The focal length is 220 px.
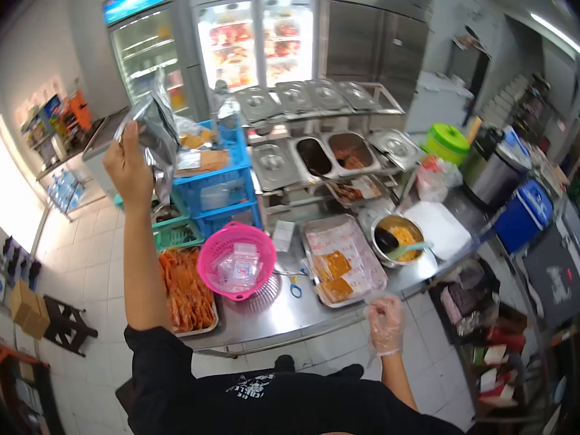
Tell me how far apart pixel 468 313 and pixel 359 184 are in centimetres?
135.9

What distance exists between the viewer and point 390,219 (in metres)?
0.695

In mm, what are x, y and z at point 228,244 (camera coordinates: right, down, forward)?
(-199, 88, 700)

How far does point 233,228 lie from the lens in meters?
0.649

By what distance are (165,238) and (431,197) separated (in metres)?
1.138

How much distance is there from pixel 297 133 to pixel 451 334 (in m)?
1.716

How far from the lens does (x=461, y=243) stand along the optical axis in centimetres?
70.4

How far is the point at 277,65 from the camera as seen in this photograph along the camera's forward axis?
1770 mm

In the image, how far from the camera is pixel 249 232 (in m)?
0.647

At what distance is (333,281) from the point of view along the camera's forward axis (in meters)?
0.656

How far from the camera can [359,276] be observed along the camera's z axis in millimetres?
675

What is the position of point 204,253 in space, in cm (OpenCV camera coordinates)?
(-24.8, 10.4, 61.0)

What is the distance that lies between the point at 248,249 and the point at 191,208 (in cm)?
22.6

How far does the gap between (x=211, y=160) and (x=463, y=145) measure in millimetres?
1066

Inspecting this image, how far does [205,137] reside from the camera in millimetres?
609

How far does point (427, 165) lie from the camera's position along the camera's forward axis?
2.606 feet

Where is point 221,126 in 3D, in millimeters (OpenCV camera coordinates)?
(-203, -267, 598)

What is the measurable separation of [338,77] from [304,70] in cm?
38.0
